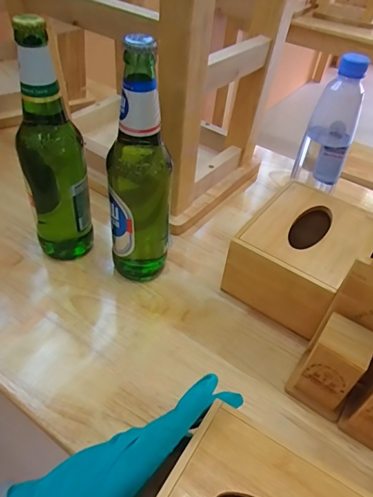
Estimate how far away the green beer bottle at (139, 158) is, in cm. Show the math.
Edges: (139, 34), (139, 282)
Real span ≈ 25.9 cm
Span in the image = 282 - 34 = 248 px
Focal length ≈ 380 px
Distance from the camera = focal length * real span / span in the image = 380 * 25.9 / 248 = 39.7 cm
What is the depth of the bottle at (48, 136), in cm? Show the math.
Edges: (15, 15), (75, 259)
Real span ≈ 27.5 cm
Span in the image = sqrt((75 - 15)^2 + (259 - 15)^2) = 251 px
Distance from the camera = focal length * real span / span in the image = 380 * 27.5 / 251 = 41.6 cm
